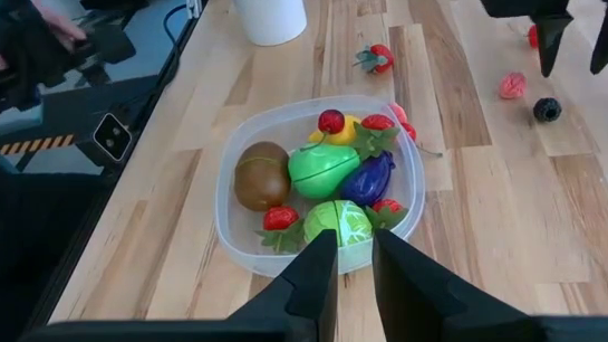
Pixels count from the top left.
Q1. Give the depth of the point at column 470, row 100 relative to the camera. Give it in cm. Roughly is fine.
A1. Close to 38 cm.

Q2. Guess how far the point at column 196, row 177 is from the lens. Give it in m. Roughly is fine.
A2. 0.40 m or so.

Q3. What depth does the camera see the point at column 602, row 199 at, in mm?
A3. The depth is 278 mm.

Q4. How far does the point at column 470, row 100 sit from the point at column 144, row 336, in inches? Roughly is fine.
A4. Looks like 16 in.

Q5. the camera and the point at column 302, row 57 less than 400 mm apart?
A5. No.

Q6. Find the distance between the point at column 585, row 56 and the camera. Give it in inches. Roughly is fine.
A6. 15 in, roughly.

